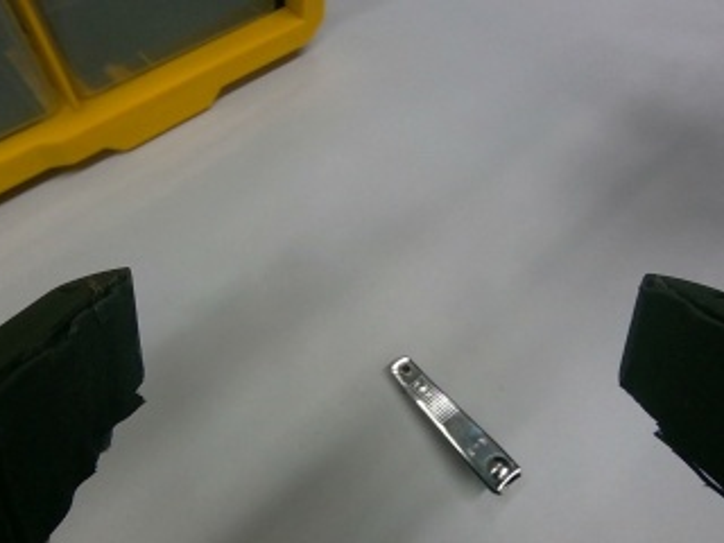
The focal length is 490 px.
Checking: how far is the spot at pixel (286, 446) from my camera right now? Reply in plain English. Around 176 mm.
Checking: how far is the spot at pixel (191, 358) from my camera right now? Reply in plain English. Around 187 mm.
Checking: how far is the spot at pixel (111, 21) from my camera right now? Reply in plain English. Around 196 mm.
Checking: how far is the spot at pixel (444, 222) from my camera right now? Reply in plain English. Around 233 mm.
